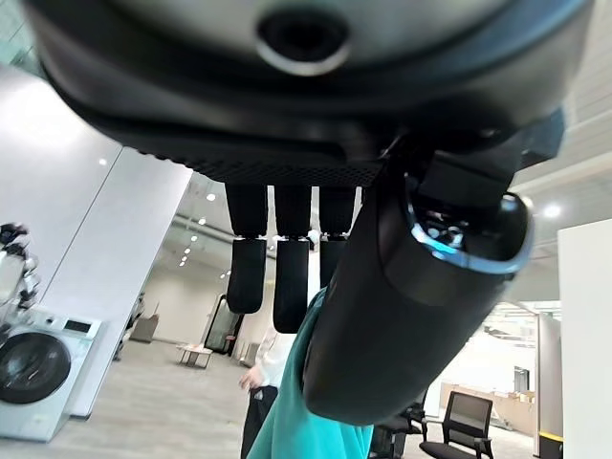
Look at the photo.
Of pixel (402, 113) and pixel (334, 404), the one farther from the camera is pixel (334, 404).
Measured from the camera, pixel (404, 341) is 2.6 inches away.
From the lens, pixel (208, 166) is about 3.2 inches away.
